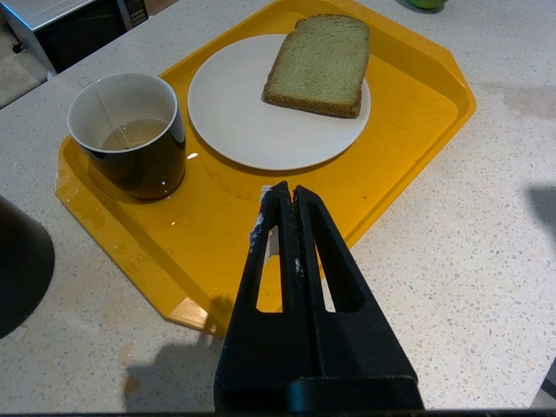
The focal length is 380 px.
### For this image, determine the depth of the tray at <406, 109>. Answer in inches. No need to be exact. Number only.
17

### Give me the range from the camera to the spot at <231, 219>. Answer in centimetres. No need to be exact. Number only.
36

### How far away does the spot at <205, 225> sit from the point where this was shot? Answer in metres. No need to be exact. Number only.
0.36

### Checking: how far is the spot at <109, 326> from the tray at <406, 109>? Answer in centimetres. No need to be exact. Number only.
38

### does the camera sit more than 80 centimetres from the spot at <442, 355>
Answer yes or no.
no

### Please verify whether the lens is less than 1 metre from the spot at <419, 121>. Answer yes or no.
yes

